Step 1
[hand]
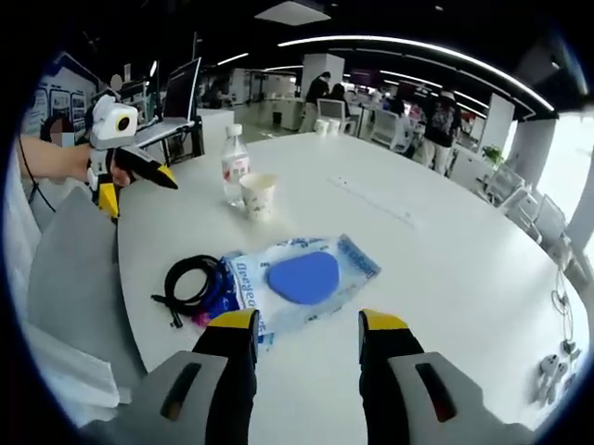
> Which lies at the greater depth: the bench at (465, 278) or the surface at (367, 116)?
the surface at (367, 116)
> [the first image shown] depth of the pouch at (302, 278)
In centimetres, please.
27 centimeters, roughly.
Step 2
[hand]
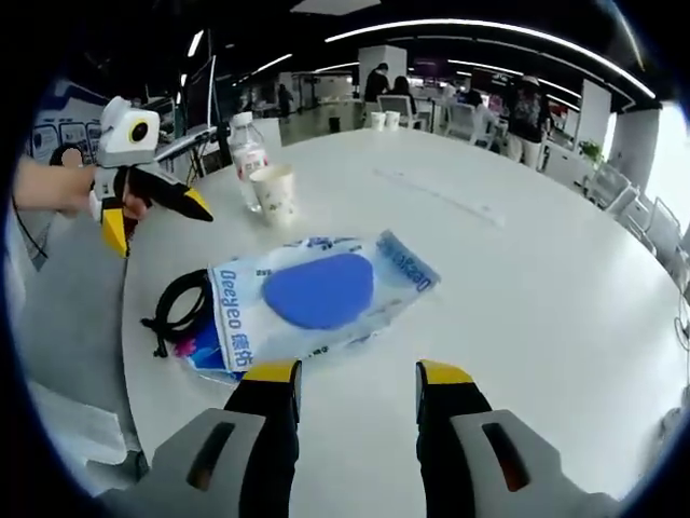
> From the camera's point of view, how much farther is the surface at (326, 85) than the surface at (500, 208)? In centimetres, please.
Close to 357 centimeters.
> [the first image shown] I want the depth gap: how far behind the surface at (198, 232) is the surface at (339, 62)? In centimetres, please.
345 centimeters more distance.
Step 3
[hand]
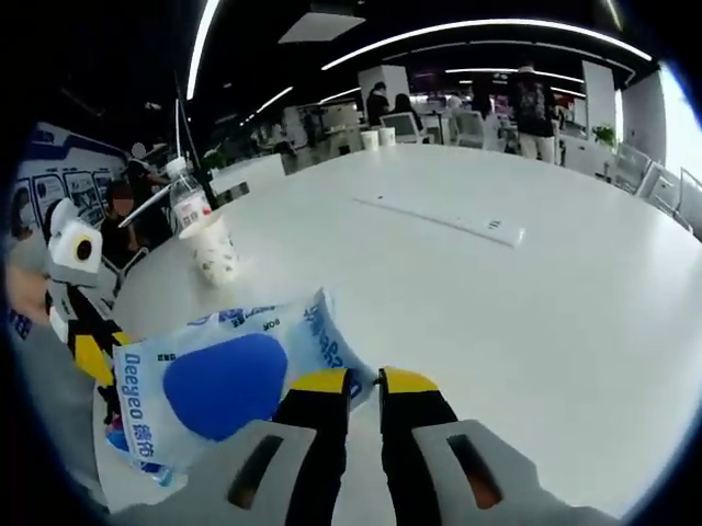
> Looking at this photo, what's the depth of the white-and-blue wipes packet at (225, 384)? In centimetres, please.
I'd estimate 13 centimeters.
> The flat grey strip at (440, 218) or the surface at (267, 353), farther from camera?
the flat grey strip at (440, 218)
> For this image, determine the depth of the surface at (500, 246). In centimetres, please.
Around 23 centimeters.
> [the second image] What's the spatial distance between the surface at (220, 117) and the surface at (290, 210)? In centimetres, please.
Close to 63 centimeters.
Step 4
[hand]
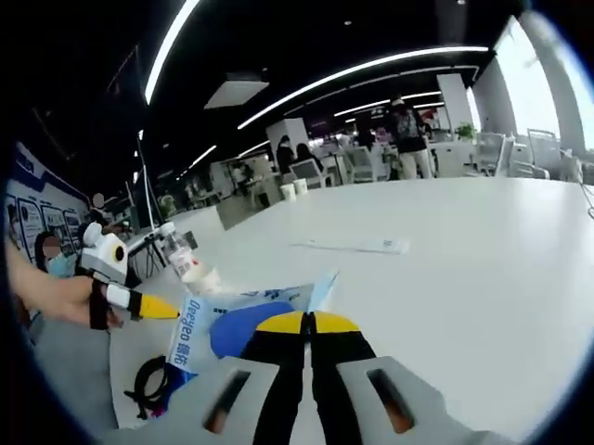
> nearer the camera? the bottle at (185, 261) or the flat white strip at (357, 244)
The bottle is closer.
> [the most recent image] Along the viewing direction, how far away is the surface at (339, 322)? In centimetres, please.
The camera is 9 centimeters from the surface at (339, 322).
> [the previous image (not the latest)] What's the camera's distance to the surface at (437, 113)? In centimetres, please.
About 271 centimeters.
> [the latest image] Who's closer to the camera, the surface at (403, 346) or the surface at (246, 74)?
Should be the surface at (403, 346).
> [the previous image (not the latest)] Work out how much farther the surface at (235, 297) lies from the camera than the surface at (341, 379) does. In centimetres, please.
It's 15 centimeters deeper.
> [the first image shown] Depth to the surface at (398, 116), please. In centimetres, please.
That's 221 centimeters.
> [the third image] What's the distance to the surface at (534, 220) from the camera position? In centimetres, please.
That's 26 centimeters.
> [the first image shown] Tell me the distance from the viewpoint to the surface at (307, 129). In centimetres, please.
345 centimeters from the camera.
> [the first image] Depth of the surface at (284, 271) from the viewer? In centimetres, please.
27 centimeters, roughly.
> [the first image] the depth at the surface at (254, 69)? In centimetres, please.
About 395 centimeters.
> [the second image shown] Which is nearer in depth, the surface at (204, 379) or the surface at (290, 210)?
Closer: the surface at (204, 379)
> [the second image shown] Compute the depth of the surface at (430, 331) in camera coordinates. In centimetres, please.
20 centimeters.
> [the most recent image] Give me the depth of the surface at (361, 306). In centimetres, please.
Close to 25 centimeters.
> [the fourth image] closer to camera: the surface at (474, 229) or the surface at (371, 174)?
The surface at (474, 229) is closer.
